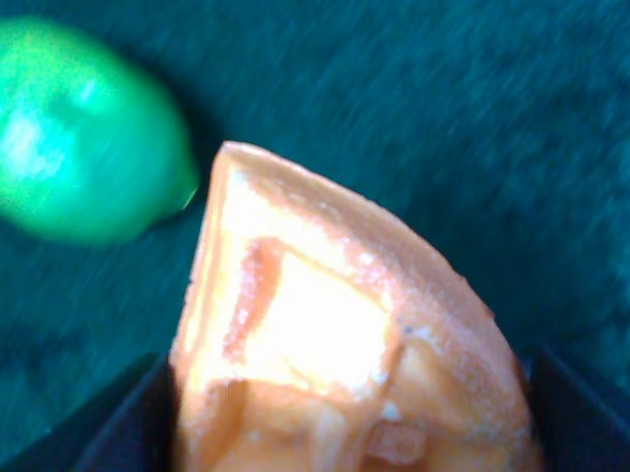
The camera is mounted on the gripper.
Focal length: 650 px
The surface at [377, 156] lies at a distance from the surface at [206, 120] of about 7.4 cm.
The distance of the surface at [244, 60] from the surface at [427, 75] is about 7.9 cm.
From the surface at [552, 97] to the surface at [34, 145] it is 21.8 cm.
From the camera's viewpoint, the closer of the surface at [34, 145] and the surface at [244, 60] is the surface at [34, 145].
The camera sees the surface at [377, 156] at a depth of 28.1 cm.
